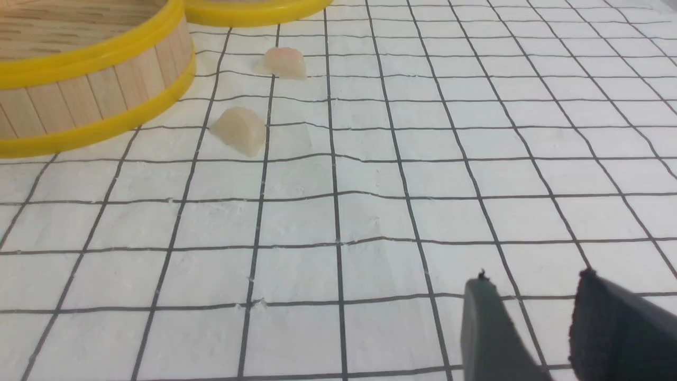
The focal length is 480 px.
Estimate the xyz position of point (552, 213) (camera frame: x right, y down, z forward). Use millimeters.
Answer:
(130, 9, 307)

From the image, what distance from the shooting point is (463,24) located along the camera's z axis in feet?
1.69

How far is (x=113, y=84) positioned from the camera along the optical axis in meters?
0.33

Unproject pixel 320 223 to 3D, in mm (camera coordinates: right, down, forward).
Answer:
(-18, 15, 295)

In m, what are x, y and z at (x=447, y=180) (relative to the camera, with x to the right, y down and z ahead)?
(0.068, -0.013, 0.328)

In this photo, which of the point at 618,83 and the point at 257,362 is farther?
the point at 618,83

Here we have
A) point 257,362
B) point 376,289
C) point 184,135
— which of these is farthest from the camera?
point 184,135

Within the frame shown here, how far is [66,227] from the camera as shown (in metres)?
0.29

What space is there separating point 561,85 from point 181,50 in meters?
0.33

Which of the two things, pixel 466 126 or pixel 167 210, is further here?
pixel 466 126

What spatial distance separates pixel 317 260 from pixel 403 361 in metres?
0.08

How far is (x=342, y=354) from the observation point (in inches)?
9.15

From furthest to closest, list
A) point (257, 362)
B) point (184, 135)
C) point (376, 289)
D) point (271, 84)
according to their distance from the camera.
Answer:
point (271, 84)
point (184, 135)
point (376, 289)
point (257, 362)

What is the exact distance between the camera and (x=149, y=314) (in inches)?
9.69

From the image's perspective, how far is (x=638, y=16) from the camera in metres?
0.54

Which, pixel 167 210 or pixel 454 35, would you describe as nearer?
pixel 167 210

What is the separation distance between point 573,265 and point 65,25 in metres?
0.43

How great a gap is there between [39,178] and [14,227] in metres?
0.04

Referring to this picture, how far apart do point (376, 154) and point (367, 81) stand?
10.2 centimetres

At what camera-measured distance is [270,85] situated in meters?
0.41

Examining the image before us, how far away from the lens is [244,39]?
0.47 m

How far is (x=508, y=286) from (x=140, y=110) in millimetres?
285

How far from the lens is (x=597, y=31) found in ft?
1.67
